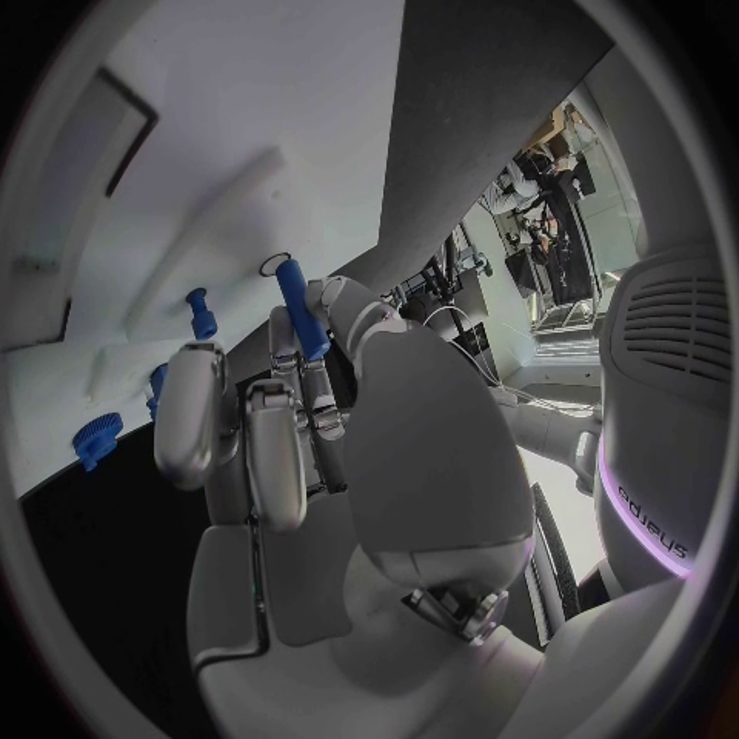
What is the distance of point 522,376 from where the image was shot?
261.2 cm

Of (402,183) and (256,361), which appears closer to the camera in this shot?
(402,183)

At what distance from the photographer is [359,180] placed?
101 mm

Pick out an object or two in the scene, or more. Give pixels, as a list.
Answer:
- blue peg (300, 308)

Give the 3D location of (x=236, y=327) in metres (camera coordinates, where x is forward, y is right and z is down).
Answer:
(0.173, -0.122, -0.032)

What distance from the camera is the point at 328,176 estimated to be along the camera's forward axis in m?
0.085

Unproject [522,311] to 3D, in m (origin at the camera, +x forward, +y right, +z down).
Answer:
(2.504, 2.340, -0.679)

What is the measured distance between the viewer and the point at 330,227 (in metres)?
0.130

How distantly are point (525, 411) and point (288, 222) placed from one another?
0.549 m

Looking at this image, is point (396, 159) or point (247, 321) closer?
point (396, 159)

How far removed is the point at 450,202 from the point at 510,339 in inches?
124.56

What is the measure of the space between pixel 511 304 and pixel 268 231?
3319mm

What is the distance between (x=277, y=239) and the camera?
10.0 centimetres

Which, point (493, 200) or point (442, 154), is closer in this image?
point (442, 154)

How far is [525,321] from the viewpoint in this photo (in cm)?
252.8

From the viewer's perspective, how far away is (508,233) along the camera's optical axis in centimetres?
221.7

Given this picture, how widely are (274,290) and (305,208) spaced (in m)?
0.078

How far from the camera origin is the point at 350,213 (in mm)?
129
